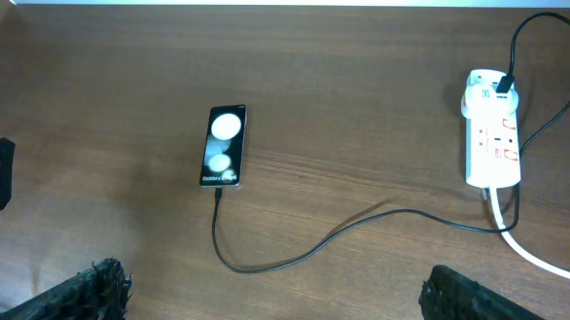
Okay, the spot at (x=121, y=164) versus the spot at (x=358, y=184): which one's closer to the camera? Answer: the spot at (x=358, y=184)
Compute the depth of the phone located at (x=225, y=147) in camera coordinates. Answer in cm. A rough figure will do. Answer: around 56cm
If I'm looking through this camera, how far away is the spot at (x=486, y=215) in cm? A rough figure will do. Answer: around 45cm
How far off is the spot at (x=124, y=133) from whoever took this picture in cm? A rough figure will do. Answer: around 62cm
What is the depth value of the spot at (x=90, y=36) in cm? A rough figure will do. Answer: around 79cm
how about the spot at (x=26, y=119), is it farther than 100cm from the camera
Return a boolean. Answer: false
Estimate the distance that separates the spot at (x=486, y=215) and the phone located at (x=225, y=147). Answer in cm. A rough figure will do. Answer: around 42cm
Give the 3D distance separating the spot at (x=90, y=36) and the spot at (x=124, y=133). Answer in cm. A rough figure will do. Answer: around 36cm
